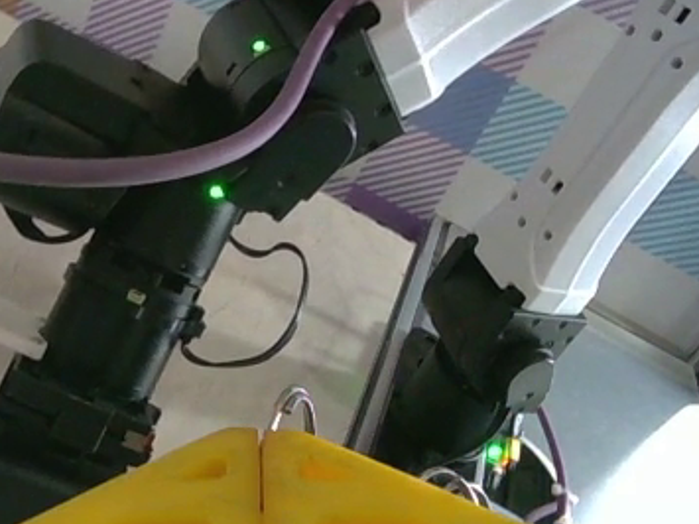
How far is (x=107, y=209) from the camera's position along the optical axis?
286mm

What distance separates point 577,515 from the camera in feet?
1.882

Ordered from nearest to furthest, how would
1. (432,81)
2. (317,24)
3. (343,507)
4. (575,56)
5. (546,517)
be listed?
(343,507), (317,24), (432,81), (546,517), (575,56)

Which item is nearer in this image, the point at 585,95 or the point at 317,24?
the point at 317,24

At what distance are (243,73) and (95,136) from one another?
5.9cm

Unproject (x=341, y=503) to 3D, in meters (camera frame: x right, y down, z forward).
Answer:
(-0.001, 0.022, 0.076)

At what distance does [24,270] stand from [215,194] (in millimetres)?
268

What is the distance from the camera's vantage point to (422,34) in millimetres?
283

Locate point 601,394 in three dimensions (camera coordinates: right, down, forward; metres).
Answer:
(0.214, 0.112, 0.709)

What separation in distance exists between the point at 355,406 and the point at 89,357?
28.4 centimetres

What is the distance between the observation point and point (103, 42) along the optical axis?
83.6 cm

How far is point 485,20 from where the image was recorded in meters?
0.292

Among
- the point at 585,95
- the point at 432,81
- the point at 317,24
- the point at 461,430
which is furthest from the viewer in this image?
the point at 461,430

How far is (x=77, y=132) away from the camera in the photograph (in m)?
0.270

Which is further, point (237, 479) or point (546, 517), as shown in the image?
point (546, 517)

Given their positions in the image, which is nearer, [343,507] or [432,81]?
[343,507]

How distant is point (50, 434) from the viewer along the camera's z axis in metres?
0.291

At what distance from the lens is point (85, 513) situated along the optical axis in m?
0.072

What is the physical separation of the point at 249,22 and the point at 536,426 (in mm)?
445

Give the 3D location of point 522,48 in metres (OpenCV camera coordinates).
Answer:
(0.163, -0.202, 0.737)

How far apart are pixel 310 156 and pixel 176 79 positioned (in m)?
0.597

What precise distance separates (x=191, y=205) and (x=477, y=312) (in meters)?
0.235

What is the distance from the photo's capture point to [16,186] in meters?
0.265
